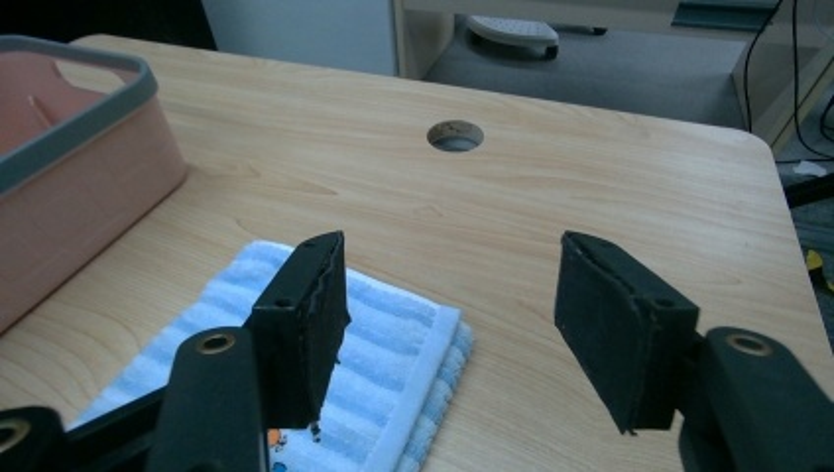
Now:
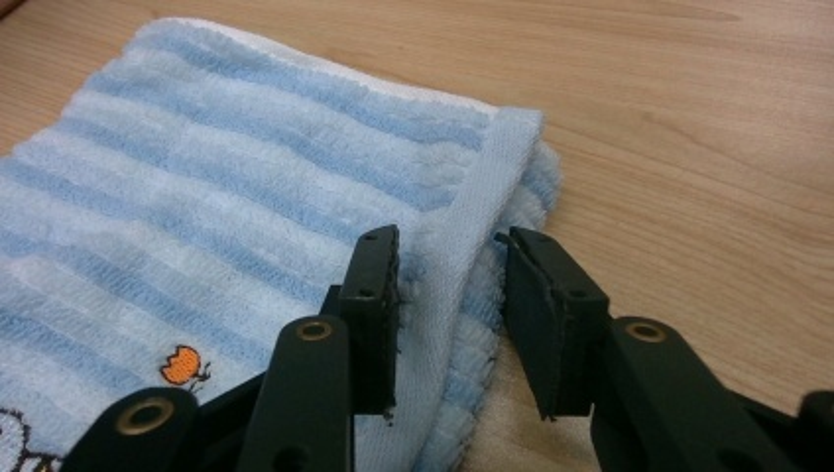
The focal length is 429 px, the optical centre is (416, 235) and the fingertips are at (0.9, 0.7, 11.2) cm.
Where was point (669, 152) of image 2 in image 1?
[529, 324]
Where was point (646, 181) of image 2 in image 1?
[515, 341]
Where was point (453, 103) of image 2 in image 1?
[418, 300]
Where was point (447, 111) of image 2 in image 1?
[415, 303]
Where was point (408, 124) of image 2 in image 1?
[391, 306]
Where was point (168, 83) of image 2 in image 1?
[264, 278]
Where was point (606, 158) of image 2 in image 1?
[496, 326]
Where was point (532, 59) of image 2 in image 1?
[461, 265]
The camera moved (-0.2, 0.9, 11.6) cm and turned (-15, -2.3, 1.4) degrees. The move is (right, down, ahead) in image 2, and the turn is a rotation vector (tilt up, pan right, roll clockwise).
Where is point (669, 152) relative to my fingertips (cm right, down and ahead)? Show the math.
Match in image 1: (529, 324)
Lens distortion: small
Without the rotation = (529, 324) rotated by (15, 2.3, -1.4) degrees = (546, 208)
Shift in x = 546 - 669 = -123 px
Pixels from centre = 546 - 416 = 130 px
Depth = (focal length * move right - pixels from centre * move ahead) / shift = (429 * (-0.2) - 130 * 11.6) / (-123) = (-85.8 - 1508) / (-123) = -1593.8 / (-123) = 13.0 cm
Right of the camera = (x - centre x) * depth / focal length = (669 - 416) * 13.0 / 429 = 7.7 cm
Down from the camera = (y - centre y) * depth / focal length = (152 - 235) * 13.0 / 429 = -2.5 cm
From the fingertips = (right, down, depth) - fingertips = (7.7, -2.5, 13.0) - (0.9, 0.7, 11.2) = (6.8, -3.2, 1.8) cm
Is that point where the fingertips would close? no
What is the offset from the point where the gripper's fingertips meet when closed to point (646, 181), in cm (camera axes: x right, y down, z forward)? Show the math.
Match in image 1: (515, 341)
Lens distortion: small
Without the rotation = (515, 341) rotated by (15, 2.3, -1.4) degrees = (531, 224)
Shift in x = 531 - 646 = -115 px
Pixels from centre = 531 - 416 = 115 px
Depth = (focal length * move right - pixels from centre * move ahead) / shift = (429 * (-0.2) - 115 * 11.6) / (-115) = (-85.8 - 1334) / (-115) = -1419.8 / (-115) = 12.3 cm
Right of the camera = (x - centre x) * depth / focal length = (646 - 416) * 12.3 / 429 = 6.6 cm
Down from the camera = (y - centre y) * depth / focal length = (181 - 235) * 12.3 / 429 = -1.5 cm
From the fingertips = (right, down, depth) - fingertips = (6.6, -1.5, 12.3) - (0.9, 0.7, 11.2) = (5.7, -2.2, 1.1) cm
Is that point where the fingertips would close? no
